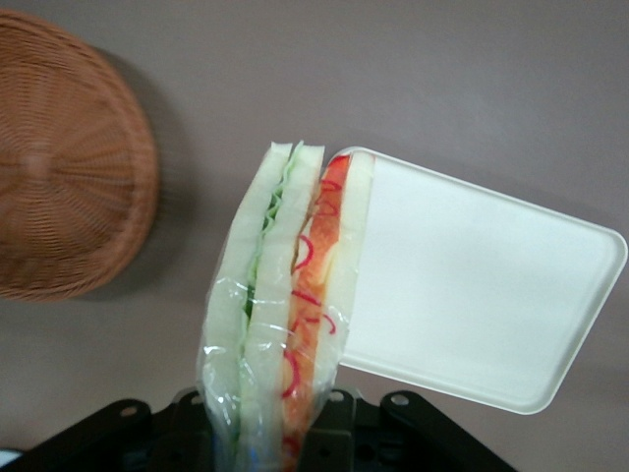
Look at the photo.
The Euclidean distance from the tray at (x=482, y=285) to the sandwich at (x=285, y=295) measures 42 cm.
The difference in camera distance, the tray at (x=482, y=285) minus the spot at pixel (x=369, y=193), is 32 cm.
The distance separating the spot at pixel (x=541, y=48) and the spot at pixel (x=259, y=390) is roughly 48 cm.
The distance from the spot at pixel (x=166, y=133) to the spot at pixel (x=369, y=193) is 35 cm.
Straight-line distance, the spot at pixel (x=166, y=192) to the spot at pixel (x=296, y=298): 38 cm.
From the lens, the spot at pixel (x=434, y=353) is about 50 cm away.
When the spot at pixel (x=166, y=192) and the sandwich at (x=285, y=295) are compared by distance to the camera, the closer is the sandwich at (x=285, y=295).
